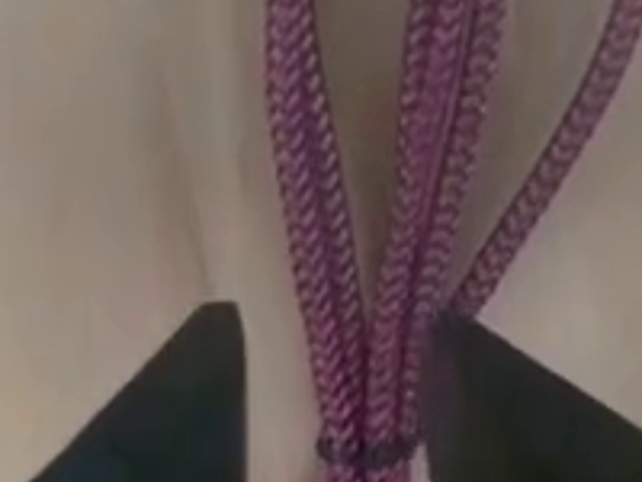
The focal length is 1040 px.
Prompt: Compute the depth of point (59, 403) in camera coordinates. Roughly is fine.
Response: 134 mm

Prompt: Work out how far point (402, 403) is from point (521, 200). Roughly is fine.
Response: 28 mm

Prompt: Range to point (633, 294)? Roughly is fine.
Response: 133 mm

Prompt: Depth to point (312, 155), please. Roughly is fine.
Response: 117 mm

Prompt: what is distance between point (367, 422) and point (312, 155)
Roughly is fine.
Response: 33 mm

Prompt: Depth to point (402, 403), please. Roughly is fine.
Response: 127 mm

Prompt: Tell me the distance from the camera to point (624, 146). Roughly is fine.
Response: 126 mm

